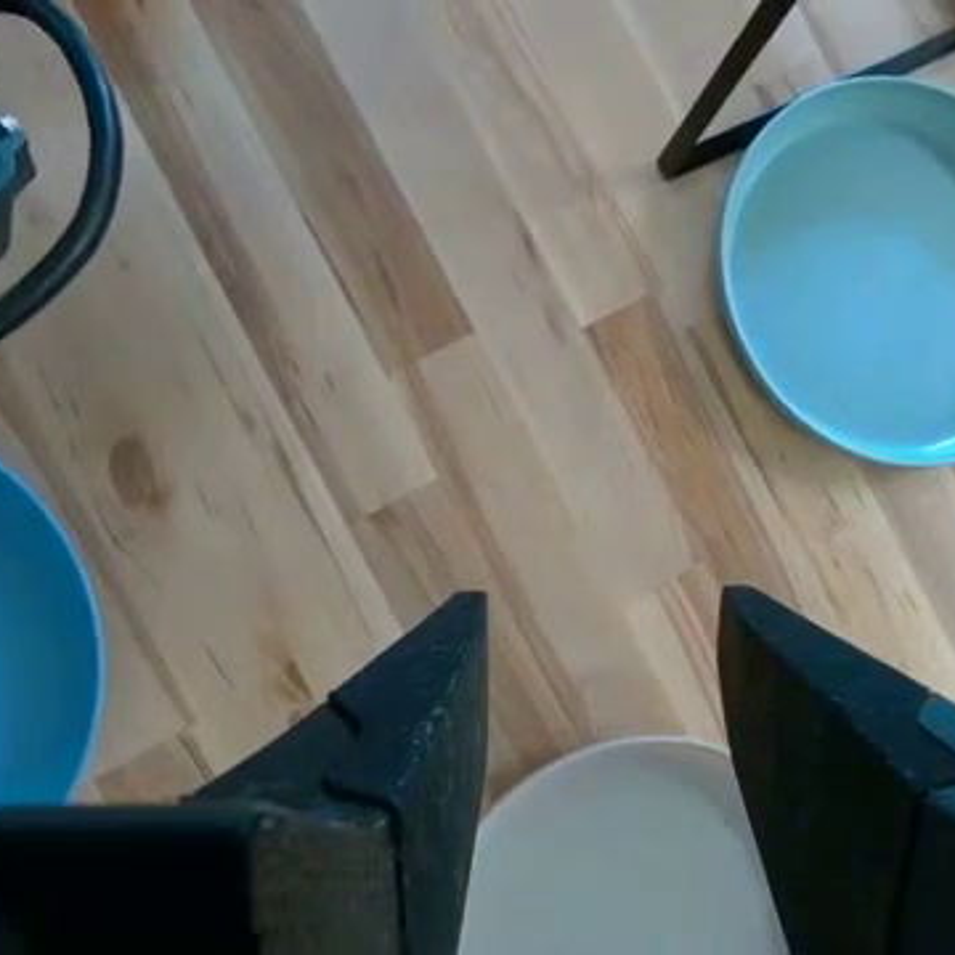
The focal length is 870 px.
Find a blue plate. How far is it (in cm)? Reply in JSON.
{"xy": [897, 253], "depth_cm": 42.1}
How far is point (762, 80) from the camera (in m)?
0.42
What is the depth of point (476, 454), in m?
0.38
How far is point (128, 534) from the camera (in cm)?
34.7
